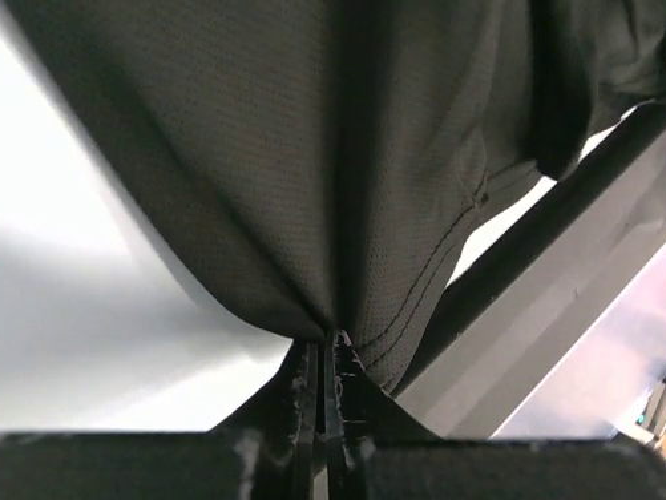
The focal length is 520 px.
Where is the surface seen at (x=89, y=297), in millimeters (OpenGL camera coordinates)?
(-52, -10, -109)

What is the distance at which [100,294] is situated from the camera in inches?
4.34

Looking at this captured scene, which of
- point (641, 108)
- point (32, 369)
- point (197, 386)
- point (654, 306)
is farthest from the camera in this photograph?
point (654, 306)

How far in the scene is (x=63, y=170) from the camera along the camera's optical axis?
0.10m

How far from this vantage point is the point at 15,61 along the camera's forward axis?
0.08 m

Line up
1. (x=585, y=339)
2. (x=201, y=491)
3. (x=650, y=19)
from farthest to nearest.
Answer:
(x=585, y=339) > (x=650, y=19) > (x=201, y=491)

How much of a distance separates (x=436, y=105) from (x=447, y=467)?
0.429ft

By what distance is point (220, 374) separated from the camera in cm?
14.5

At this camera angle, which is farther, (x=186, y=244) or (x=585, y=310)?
(x=585, y=310)

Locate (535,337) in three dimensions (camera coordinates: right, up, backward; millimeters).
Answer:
(112, -48, -284)

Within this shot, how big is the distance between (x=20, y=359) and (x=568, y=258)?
247mm

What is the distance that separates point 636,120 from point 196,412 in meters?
0.26

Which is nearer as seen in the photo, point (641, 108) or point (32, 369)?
point (32, 369)

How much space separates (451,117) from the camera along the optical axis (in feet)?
0.51

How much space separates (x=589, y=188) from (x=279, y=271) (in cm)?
18.8

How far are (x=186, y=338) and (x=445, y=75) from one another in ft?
0.33

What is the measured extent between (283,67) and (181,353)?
0.07 meters

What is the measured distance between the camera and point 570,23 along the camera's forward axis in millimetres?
170

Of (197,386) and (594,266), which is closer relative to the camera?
(197,386)

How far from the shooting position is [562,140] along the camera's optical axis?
7.71 inches

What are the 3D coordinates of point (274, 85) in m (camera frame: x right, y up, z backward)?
(-0.013, 0.037, -0.118)

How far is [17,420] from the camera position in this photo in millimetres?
110

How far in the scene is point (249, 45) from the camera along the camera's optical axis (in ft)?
0.36
